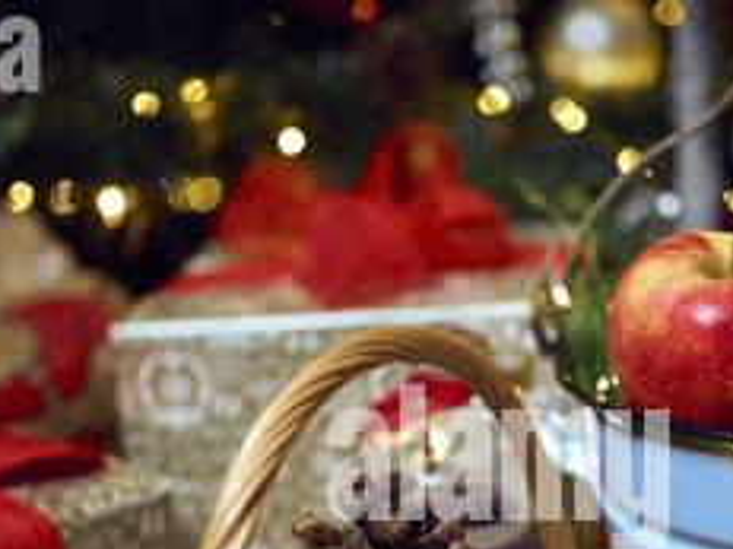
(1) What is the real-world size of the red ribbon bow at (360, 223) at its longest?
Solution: 167 mm.
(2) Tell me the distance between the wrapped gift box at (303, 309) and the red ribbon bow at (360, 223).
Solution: 52 mm.
